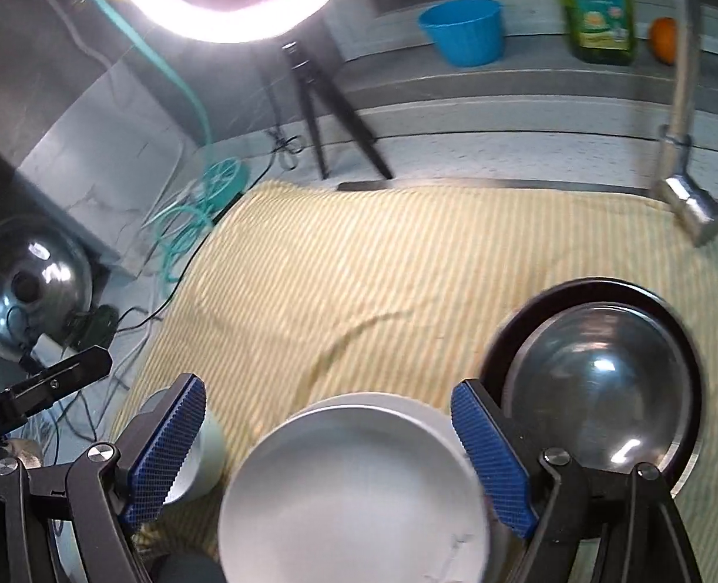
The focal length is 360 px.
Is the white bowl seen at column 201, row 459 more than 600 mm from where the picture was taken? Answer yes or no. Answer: no
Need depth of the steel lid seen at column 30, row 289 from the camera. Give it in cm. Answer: Depth: 48.5 cm.
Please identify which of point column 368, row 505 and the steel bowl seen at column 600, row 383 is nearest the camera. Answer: Closer: the steel bowl seen at column 600, row 383
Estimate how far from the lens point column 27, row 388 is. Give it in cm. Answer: Looks like 13.1 cm.
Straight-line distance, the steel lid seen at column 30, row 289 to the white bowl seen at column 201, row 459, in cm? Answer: 58.1 cm or so.
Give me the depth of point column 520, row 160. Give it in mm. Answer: Roughly 385 mm from the viewpoint.
